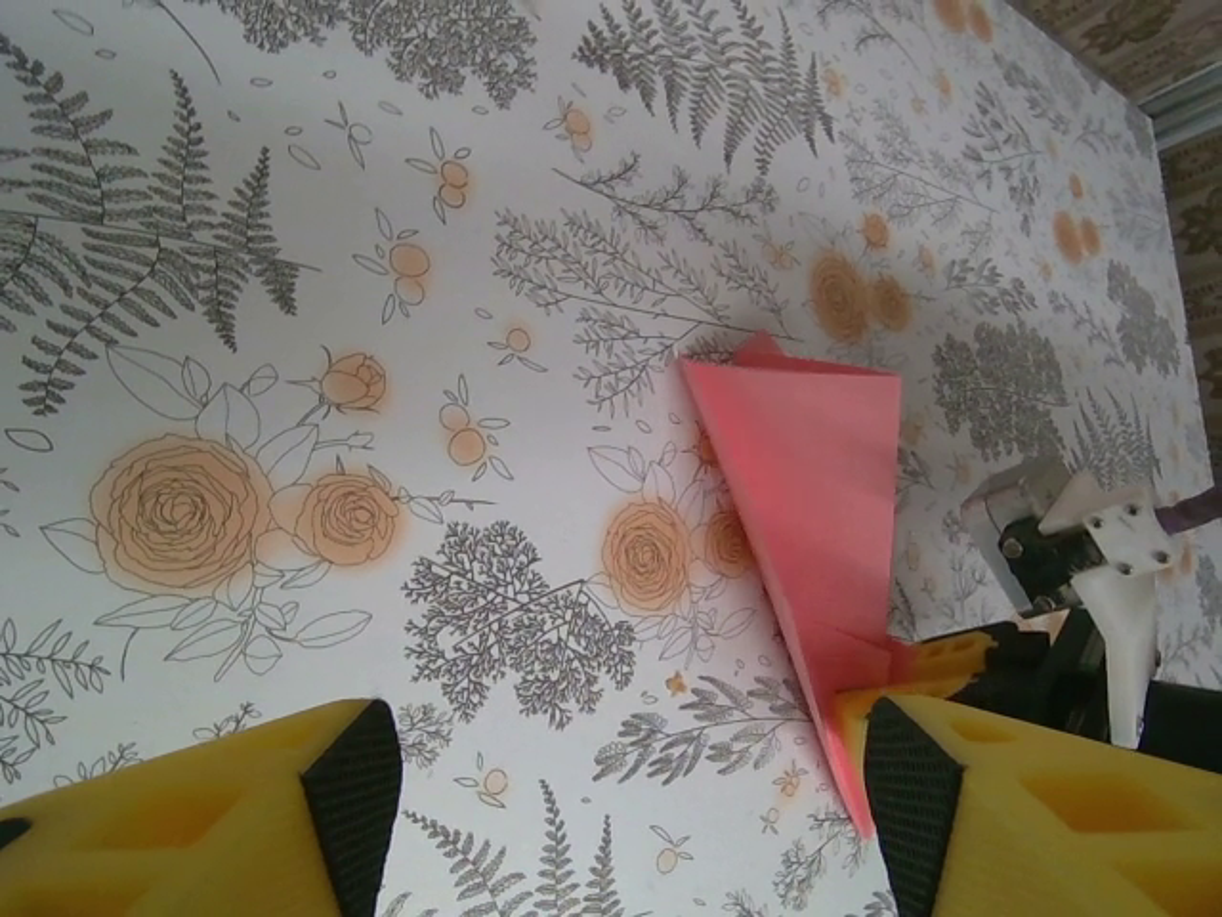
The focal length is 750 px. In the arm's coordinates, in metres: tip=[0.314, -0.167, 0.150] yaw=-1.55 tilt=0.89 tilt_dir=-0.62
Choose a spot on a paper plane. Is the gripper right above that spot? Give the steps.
Paper plane: at (810, 480)
Spot straight below the gripper: (334, 680)
Error right in the image ≈ 0.161 m
Error up in the image ≈ 0.067 m
Image right, in the arm's axes = (cos(yaw), sin(yaw)) = (cos(-1.55), sin(-1.55)) = (0.021, -1.000)
Image up, in the arm's axes = (-sin(yaw), cos(yaw)) = (1.000, 0.021)
Move = error right · image right + error up · image up = 0.161 · (0.021, -1.000) + 0.067 · (1.000, 0.021) = (0.070, -0.160) m
Goal = tip + move = (0.314, -0.167) + (0.070, -0.160) = (0.384, -0.327) m
Distance to move = √(0.070² + (-0.160)²) = 0.175 m
Lined up (within 0.02 m)? 0.175 ≥ 0.02, so no
